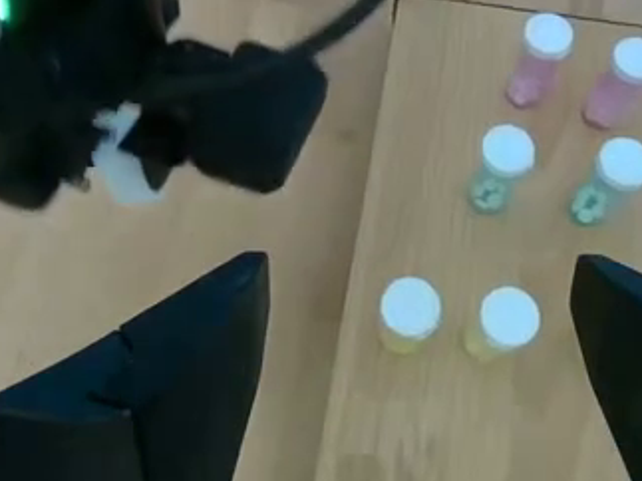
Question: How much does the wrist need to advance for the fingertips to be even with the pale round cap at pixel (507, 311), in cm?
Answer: 15.5

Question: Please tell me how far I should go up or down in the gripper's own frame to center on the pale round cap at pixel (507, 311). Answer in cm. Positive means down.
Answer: 9.8

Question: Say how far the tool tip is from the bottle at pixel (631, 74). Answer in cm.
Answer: 28.1

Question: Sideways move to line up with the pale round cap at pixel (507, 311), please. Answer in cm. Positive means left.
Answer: -5.5

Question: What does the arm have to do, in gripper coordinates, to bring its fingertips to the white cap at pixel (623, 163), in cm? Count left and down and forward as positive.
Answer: -12.0, 4.6, 20.8

